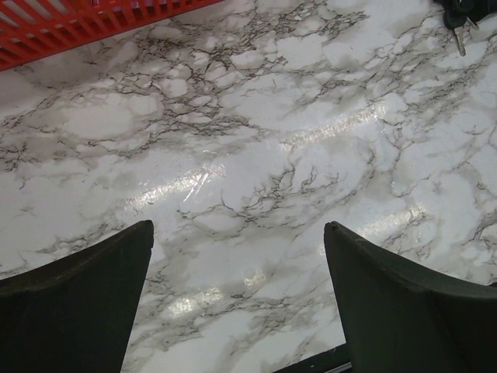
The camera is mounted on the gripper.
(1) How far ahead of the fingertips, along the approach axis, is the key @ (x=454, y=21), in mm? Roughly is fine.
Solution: ~329 mm
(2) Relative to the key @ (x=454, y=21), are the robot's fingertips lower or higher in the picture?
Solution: lower
